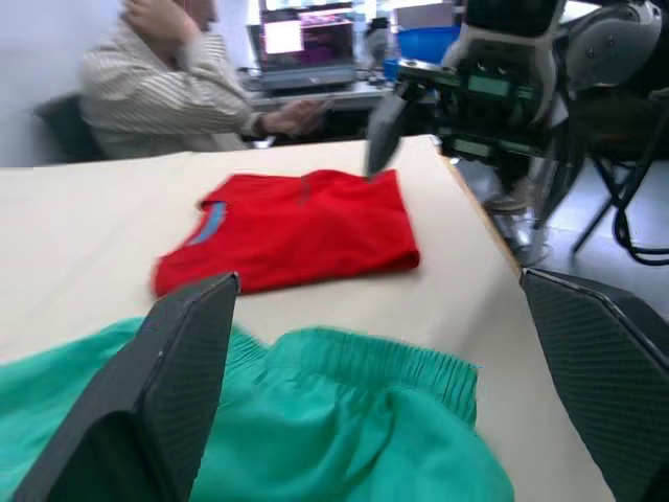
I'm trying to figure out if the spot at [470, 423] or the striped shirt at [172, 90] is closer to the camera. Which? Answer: The spot at [470, 423] is closest.
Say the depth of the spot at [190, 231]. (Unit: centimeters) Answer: About 44.5 centimeters from the camera.
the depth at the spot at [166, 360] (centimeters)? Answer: Looks like 6.1 centimeters.
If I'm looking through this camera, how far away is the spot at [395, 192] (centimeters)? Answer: 46.4 centimeters from the camera.
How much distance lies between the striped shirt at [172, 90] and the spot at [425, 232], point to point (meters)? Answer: ~0.720 meters
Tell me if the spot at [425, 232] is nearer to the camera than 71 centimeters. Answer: Yep.
